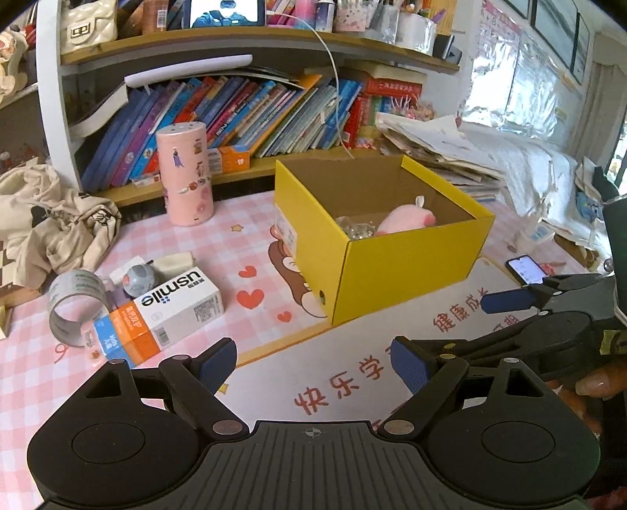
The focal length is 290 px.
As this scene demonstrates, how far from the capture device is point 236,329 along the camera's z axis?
0.319 metres

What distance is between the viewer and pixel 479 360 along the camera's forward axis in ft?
0.409

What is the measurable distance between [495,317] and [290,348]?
11.55 inches

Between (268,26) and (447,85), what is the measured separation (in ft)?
1.765

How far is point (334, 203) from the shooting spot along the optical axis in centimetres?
49.0

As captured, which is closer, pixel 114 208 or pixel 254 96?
pixel 114 208

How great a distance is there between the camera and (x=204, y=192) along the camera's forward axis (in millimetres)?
446

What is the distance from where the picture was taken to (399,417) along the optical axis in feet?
0.207

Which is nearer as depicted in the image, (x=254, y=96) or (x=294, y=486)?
(x=294, y=486)

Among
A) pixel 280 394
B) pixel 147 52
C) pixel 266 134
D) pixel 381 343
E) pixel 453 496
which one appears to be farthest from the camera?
pixel 266 134

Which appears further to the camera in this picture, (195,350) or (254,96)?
(254,96)

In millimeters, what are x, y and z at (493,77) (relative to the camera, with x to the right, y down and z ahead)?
(926, -1002, 1054)

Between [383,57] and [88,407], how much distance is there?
2.741 ft

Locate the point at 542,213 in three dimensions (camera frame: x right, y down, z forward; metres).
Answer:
(1.315, -0.334, 1.297)

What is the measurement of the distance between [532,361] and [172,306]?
0.309 m

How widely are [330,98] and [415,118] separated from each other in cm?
26.1

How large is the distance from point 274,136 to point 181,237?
31.7 centimetres

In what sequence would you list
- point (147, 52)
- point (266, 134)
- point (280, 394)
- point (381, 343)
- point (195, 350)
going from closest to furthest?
point (280, 394) < point (195, 350) < point (381, 343) < point (147, 52) < point (266, 134)

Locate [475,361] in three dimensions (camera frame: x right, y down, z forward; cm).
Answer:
(8.1, 4.5, 12.6)

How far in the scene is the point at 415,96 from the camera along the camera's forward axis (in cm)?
69.8

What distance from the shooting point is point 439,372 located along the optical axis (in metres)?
0.084

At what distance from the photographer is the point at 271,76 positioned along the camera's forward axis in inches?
20.02

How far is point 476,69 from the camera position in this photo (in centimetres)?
98.5
